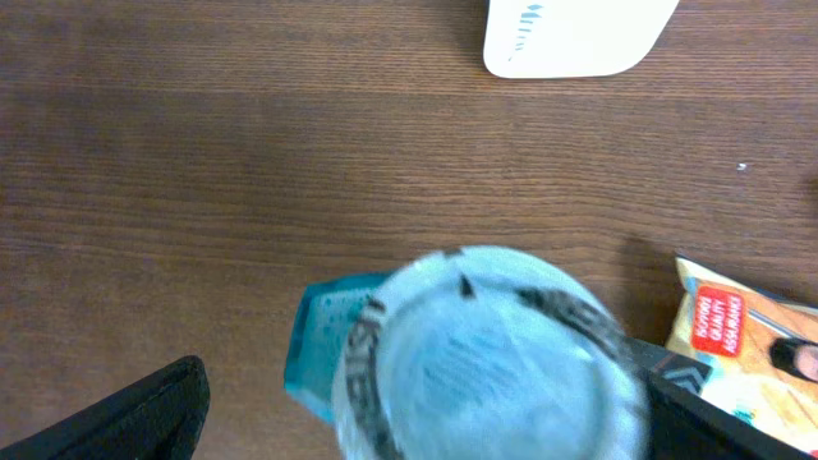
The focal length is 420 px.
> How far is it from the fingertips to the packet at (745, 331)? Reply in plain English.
6 inches in a straight line.
